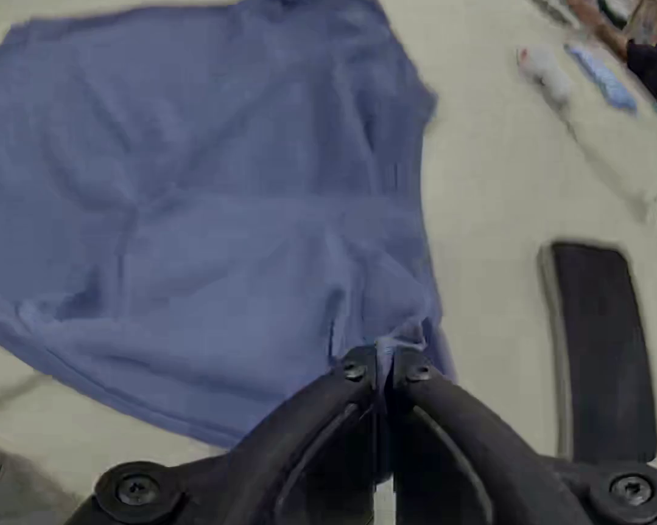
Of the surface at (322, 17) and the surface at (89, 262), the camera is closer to the surface at (89, 262).
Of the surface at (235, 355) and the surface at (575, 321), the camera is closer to the surface at (235, 355).
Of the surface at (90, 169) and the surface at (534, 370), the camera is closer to the surface at (534, 370).
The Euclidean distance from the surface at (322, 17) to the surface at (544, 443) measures 43 cm.
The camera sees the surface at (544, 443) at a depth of 15 cm.
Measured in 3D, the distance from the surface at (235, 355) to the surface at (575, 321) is 20 cm.
